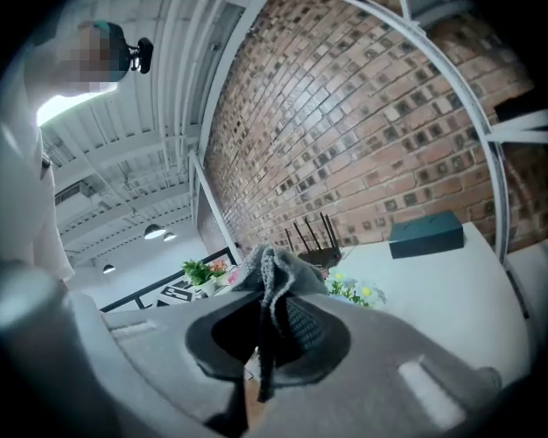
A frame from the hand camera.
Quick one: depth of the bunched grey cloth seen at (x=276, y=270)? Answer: 100 mm
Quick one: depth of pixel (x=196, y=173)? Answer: 2292 mm
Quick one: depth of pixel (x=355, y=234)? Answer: 578 mm
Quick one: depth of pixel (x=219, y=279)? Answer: 886 mm
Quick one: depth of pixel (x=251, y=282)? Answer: 99 mm
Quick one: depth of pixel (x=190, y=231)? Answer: 3957 mm
